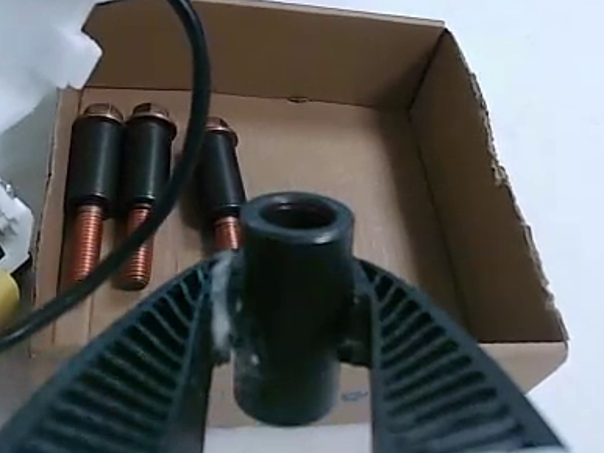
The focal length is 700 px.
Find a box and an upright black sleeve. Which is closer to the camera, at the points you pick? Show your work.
Box: at (478, 191), depth ≈ 27.8 cm
Upright black sleeve: at (294, 300), depth ≈ 11.9 cm
Comparison: 11.9 < 27.8
Closer: upright black sleeve
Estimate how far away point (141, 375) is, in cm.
9.7
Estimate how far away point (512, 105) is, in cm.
36.6
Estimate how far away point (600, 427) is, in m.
0.26
